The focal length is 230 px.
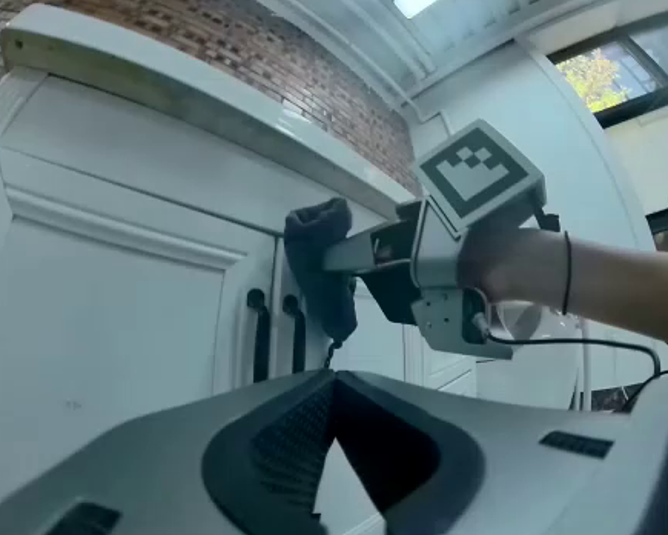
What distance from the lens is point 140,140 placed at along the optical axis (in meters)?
0.167

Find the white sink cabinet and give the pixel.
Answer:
(89, 323)

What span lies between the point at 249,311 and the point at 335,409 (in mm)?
152

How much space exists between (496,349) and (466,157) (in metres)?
0.129

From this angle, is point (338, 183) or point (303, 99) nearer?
point (338, 183)

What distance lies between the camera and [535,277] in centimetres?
12.7

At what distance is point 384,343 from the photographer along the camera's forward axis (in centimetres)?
35.9

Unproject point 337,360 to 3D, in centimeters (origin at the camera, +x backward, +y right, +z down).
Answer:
(-28.9, 0.4, 12.0)

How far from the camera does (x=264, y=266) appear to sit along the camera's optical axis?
247 mm

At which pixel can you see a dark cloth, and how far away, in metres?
[318, 228], 0.213 metres

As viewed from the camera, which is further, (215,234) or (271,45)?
(271,45)

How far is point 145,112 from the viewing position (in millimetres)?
169

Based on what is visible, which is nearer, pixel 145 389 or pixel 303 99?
pixel 145 389

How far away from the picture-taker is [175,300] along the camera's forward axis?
18.1 centimetres

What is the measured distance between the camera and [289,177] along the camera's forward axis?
290 mm

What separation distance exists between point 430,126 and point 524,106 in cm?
88.9

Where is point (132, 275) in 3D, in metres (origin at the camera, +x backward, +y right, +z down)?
(-0.157, -0.167, 0.009)

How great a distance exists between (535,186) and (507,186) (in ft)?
0.063

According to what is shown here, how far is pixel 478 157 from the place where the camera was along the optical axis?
12.7 cm
